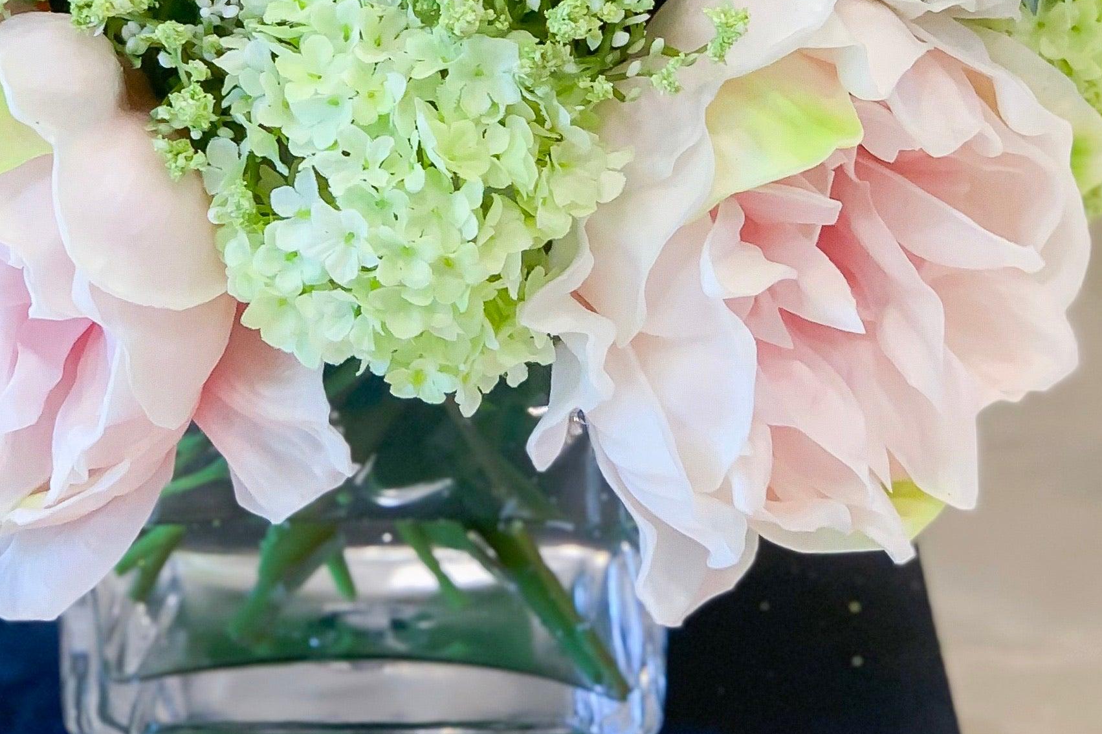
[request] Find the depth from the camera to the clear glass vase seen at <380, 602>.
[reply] 74.8 centimeters
